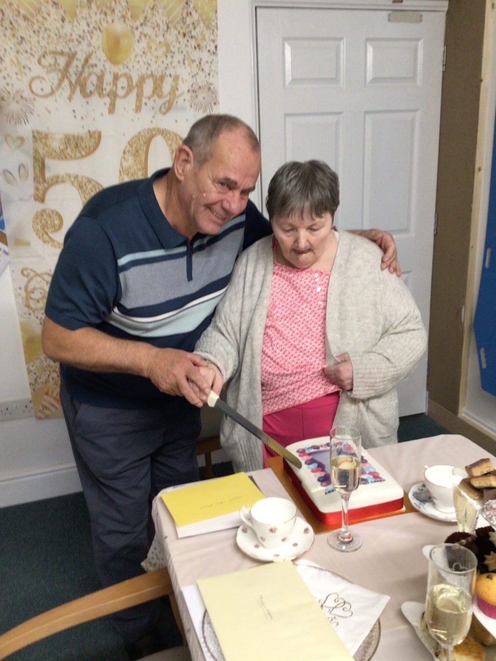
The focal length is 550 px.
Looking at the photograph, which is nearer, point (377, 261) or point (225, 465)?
point (377, 261)

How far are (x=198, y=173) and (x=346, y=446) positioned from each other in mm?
762

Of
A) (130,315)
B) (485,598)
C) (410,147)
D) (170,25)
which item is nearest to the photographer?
(485,598)

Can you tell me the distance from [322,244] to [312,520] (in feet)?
2.50

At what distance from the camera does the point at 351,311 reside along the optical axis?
5.05 ft

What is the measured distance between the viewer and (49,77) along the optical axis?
85.5 inches

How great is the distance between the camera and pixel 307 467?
3.96ft

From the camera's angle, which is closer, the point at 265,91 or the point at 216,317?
the point at 216,317

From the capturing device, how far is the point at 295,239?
150 centimetres

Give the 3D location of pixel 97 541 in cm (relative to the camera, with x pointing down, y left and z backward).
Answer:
(65, 46, -170)

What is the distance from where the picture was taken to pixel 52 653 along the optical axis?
1.78 meters

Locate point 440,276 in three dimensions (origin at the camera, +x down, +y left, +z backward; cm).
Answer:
(-29, -104, -300)

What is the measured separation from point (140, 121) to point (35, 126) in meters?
0.42

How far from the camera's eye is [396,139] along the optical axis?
282 centimetres

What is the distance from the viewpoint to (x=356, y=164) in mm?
2783

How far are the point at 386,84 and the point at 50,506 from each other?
259 cm

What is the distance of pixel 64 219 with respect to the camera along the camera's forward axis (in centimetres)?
235

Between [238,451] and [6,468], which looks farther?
[6,468]

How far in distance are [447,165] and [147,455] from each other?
2.15m

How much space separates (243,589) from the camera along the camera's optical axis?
908 mm

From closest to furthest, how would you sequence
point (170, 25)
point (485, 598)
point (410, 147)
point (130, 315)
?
point (485, 598), point (130, 315), point (170, 25), point (410, 147)

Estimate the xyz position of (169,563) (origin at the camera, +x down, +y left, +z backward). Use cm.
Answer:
(43, 14, -102)

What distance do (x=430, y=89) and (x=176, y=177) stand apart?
1.93 m
